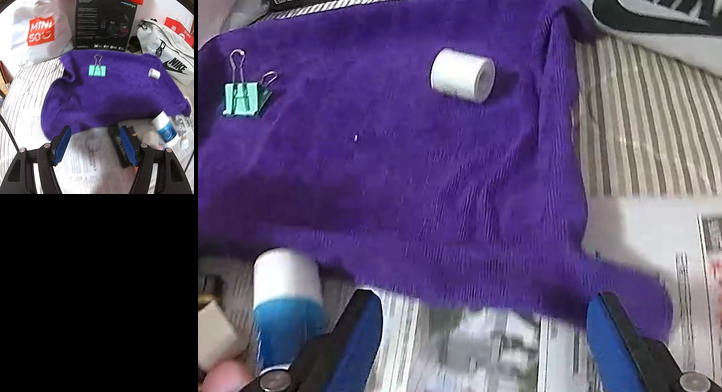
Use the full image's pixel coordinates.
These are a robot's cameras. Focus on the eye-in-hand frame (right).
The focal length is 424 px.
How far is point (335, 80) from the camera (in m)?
0.307
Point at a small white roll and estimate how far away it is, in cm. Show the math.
Location: (462, 75)
Edges: (431, 69), (493, 83)
Apparent size = √((493 − 431)² + (83 − 69)²) = 64 px
Physical size ≈ 4.0 cm
Depth = focal length × physical size / apparent size = 424 × 4.0 / 64 = 26.5 cm
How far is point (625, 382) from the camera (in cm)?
8.2
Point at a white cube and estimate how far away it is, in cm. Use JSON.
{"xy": [211, 333], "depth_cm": 17.7}
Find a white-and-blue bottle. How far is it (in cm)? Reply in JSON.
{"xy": [287, 302], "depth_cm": 17.7}
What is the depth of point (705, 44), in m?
0.236
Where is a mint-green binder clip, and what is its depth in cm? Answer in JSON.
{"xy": [244, 99], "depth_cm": 29.5}
